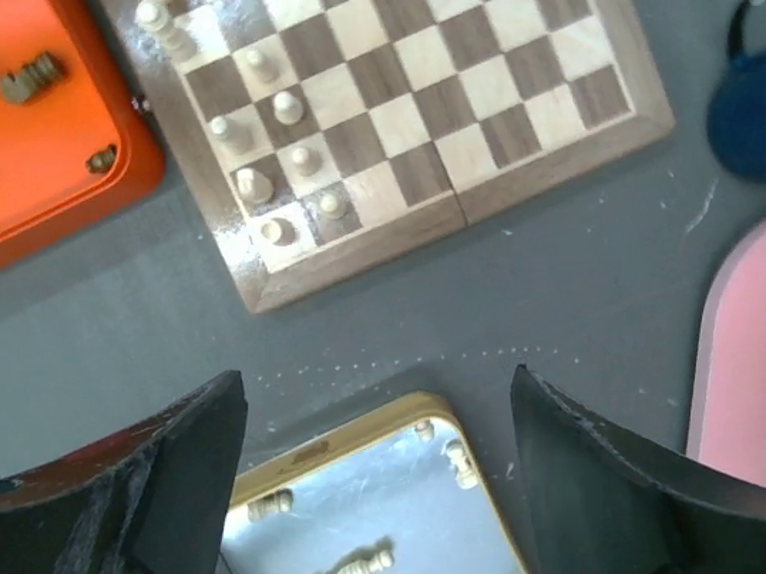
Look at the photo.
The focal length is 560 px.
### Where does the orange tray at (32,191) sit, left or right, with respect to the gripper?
left

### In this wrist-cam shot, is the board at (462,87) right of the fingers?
yes

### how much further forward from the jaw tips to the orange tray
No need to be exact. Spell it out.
eight inches

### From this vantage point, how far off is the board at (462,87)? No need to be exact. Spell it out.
thirteen inches

